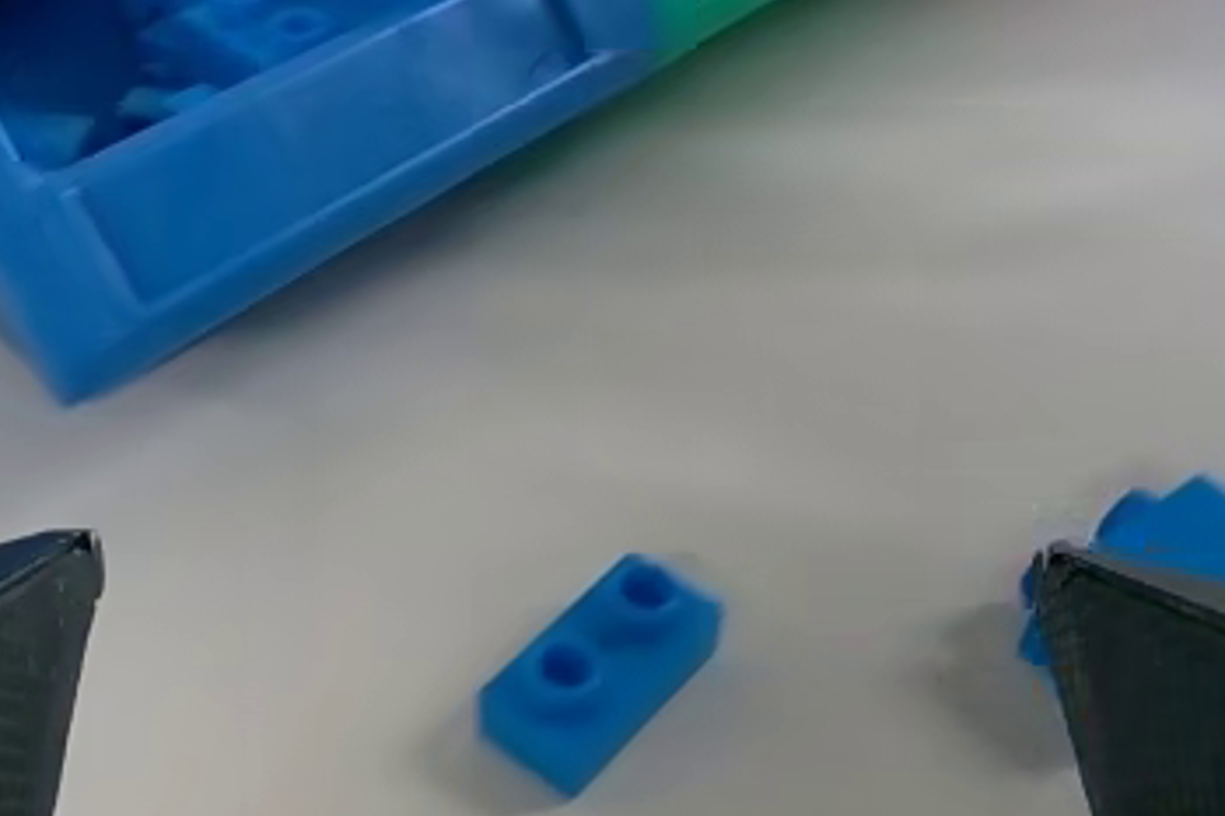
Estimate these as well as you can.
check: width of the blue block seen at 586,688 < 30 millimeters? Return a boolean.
true
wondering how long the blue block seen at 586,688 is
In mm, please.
It comes to about 32 millimeters.
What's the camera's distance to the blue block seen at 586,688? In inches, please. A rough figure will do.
Approximately 7 inches.
